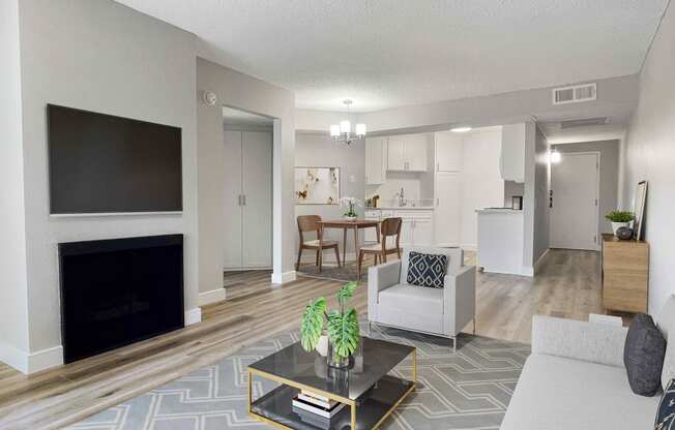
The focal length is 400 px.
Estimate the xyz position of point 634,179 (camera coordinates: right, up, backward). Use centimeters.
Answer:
(381, 46, -517)

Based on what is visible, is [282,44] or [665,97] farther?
[282,44]

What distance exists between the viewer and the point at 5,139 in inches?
104

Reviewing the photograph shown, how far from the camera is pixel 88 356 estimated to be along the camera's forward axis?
9.34 feet

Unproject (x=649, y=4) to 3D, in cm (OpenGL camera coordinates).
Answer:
(231, 156, -298)

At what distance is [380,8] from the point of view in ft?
10.1

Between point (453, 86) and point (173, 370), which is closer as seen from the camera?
point (173, 370)

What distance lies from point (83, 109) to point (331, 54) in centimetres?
231

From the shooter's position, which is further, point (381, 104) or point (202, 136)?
point (381, 104)

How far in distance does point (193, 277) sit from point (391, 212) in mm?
5293

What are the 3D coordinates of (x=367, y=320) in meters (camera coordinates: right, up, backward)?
(0.28, -0.99, -3.75)

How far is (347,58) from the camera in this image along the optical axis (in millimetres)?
4172

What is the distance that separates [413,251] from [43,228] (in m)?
2.75

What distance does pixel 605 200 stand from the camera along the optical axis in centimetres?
845

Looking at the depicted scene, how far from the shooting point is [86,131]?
2783mm

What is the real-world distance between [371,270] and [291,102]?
3.03 metres

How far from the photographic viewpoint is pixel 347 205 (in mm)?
6824

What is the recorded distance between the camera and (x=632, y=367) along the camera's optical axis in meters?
1.58

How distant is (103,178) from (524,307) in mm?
4065

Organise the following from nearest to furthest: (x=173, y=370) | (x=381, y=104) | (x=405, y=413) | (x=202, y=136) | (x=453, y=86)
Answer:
(x=405, y=413) < (x=173, y=370) < (x=202, y=136) < (x=453, y=86) < (x=381, y=104)

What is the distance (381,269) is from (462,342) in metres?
0.85

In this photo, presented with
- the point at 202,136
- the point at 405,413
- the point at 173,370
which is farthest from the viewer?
the point at 202,136

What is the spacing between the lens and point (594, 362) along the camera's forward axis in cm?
188
